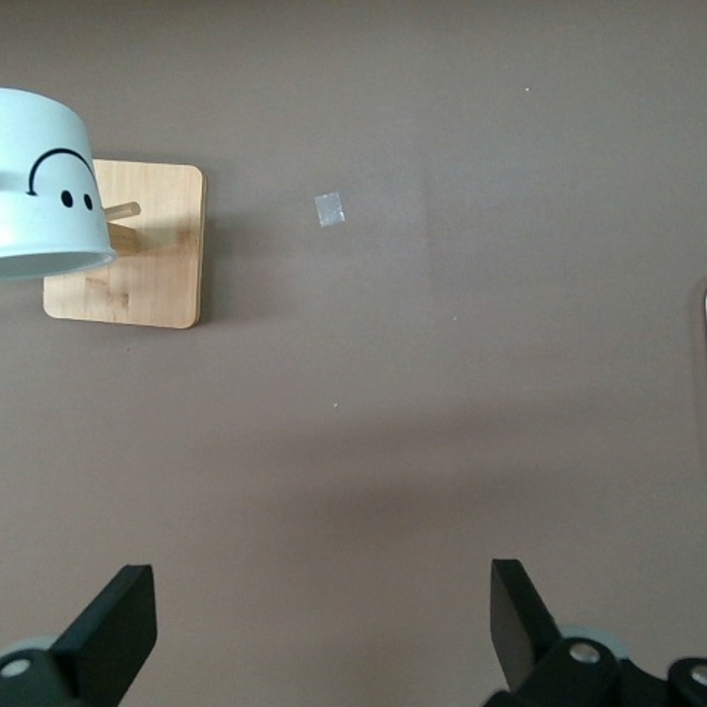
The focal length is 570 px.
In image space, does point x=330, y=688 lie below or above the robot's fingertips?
below
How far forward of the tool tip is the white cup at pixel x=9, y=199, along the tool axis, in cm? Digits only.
14
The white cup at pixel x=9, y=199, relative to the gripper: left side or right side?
left
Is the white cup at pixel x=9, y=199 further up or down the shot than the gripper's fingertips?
up
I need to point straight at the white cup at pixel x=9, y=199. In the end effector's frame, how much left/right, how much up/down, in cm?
17 to the left, 13 up
